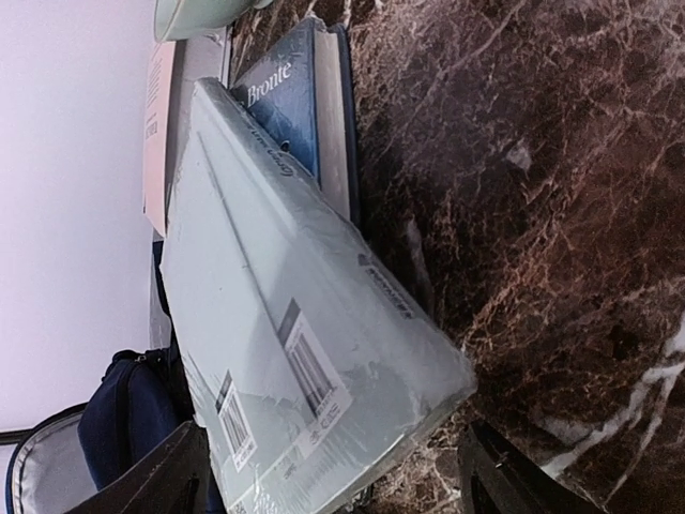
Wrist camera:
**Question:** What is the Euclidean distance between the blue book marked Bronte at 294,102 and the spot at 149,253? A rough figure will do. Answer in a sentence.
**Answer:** Measured in 3D, the distance from the blue book marked Bronte at 294,102 to the spot at 149,253 is 54 cm.

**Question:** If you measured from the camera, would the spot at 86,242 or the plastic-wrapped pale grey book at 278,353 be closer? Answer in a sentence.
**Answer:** In the comparison between the spot at 86,242 and the plastic-wrapped pale grey book at 278,353, the closer to the camera is the plastic-wrapped pale grey book at 278,353.

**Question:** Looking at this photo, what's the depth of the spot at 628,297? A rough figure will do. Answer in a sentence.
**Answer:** The distance between the lens and the spot at 628,297 is 7 cm.

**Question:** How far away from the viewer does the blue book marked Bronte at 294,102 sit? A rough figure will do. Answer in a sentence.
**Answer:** From the viewpoint of this photo, the blue book marked Bronte at 294,102 is 14 cm away.

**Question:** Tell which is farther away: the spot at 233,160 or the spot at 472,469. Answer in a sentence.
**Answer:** Given the spot at 233,160 and the spot at 472,469, the farther one from the lens is the spot at 233,160.

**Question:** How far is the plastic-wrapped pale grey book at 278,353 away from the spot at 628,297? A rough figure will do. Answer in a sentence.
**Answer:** A straight line from the plastic-wrapped pale grey book at 278,353 to the spot at 628,297 would be 9 cm long.

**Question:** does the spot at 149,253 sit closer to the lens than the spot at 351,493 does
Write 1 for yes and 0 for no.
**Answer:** 0

